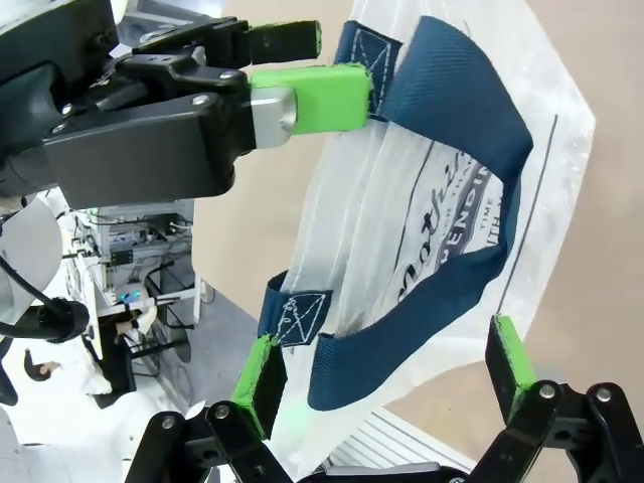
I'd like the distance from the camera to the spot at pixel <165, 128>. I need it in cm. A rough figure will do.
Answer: 8 cm.
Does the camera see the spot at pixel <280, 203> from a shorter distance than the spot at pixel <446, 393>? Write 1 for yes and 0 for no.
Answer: 0
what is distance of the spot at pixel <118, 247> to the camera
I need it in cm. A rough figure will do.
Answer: The camera is 223 cm from the spot at pixel <118, 247>.
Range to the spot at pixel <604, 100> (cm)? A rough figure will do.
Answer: The camera is 24 cm from the spot at pixel <604, 100>.
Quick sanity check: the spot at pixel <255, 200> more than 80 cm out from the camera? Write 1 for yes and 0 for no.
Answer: 0
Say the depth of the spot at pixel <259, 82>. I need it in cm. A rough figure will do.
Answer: Around 10 cm.
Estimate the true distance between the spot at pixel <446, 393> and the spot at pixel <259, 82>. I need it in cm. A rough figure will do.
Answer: I'd say 39 cm.
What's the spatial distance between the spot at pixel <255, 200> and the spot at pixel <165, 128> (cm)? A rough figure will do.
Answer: 53 cm or so.
